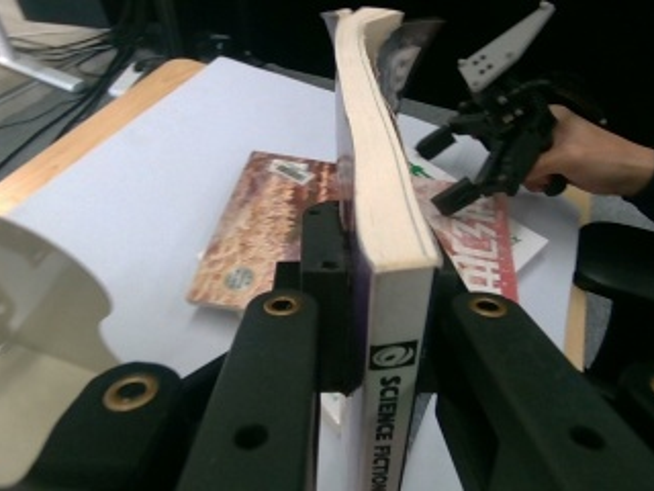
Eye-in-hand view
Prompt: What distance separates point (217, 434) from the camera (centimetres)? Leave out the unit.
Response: 5

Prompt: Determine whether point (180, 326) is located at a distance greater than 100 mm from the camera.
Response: yes

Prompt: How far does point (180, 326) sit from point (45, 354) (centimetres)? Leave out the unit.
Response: 10

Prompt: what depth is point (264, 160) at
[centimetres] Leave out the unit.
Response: 45

